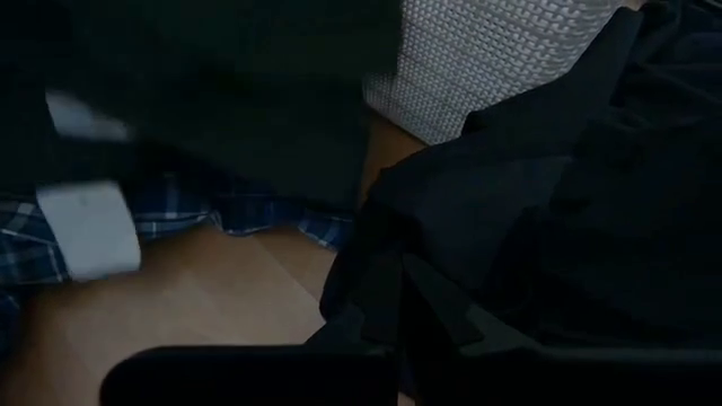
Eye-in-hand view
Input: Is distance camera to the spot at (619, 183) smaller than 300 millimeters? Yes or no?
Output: yes
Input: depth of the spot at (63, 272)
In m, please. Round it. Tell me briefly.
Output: The spot at (63, 272) has a depth from the camera of 0.21 meters.
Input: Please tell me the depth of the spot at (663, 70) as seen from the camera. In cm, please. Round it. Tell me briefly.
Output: Seen from the camera, the spot at (663, 70) lies at a depth of 21 centimeters.
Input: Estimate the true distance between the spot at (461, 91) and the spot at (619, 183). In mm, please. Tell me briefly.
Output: The spot at (461, 91) and the spot at (619, 183) are 99 millimeters apart.
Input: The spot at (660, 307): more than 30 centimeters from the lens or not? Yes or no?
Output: no
